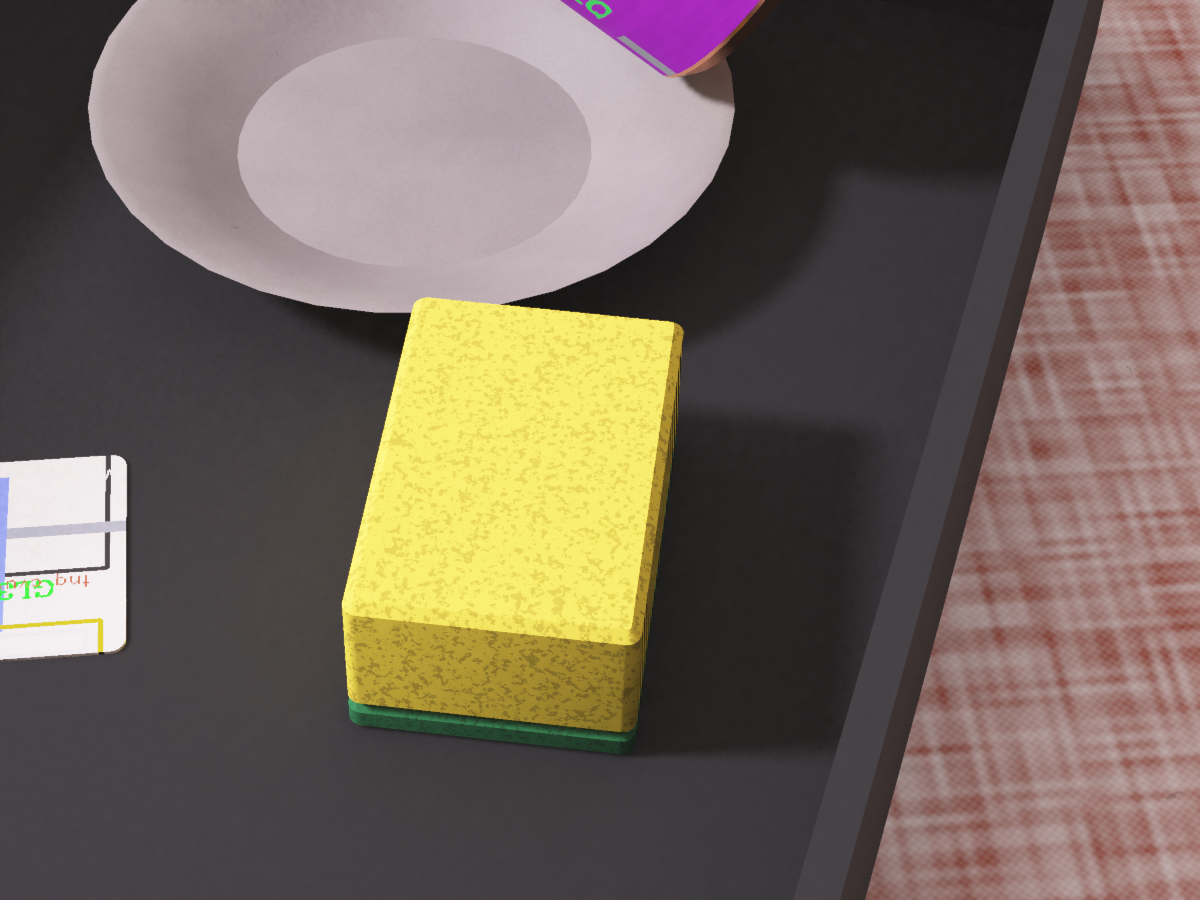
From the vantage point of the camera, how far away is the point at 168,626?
542mm

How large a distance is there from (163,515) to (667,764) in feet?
0.400

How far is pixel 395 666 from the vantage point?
510 mm

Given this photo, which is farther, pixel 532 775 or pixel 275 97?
pixel 275 97

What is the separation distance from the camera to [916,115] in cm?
65.9

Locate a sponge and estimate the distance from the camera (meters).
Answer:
[515, 527], 0.514 meters

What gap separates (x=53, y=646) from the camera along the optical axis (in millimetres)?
537

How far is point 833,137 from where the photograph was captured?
653 millimetres

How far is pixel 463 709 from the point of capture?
1.698 feet

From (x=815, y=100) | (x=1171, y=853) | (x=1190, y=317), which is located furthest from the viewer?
(x=815, y=100)

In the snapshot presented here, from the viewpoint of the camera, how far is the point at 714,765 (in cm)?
52.2

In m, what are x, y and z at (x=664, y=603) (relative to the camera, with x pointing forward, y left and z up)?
(0.550, -0.013, -0.031)

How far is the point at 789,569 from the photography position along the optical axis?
557 millimetres

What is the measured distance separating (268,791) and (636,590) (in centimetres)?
8.1

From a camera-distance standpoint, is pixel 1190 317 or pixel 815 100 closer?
pixel 1190 317

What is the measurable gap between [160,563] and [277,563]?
24 mm

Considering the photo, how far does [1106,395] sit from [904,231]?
0.214 ft

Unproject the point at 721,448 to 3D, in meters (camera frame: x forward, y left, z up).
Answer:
(0.580, -0.026, 0.000)
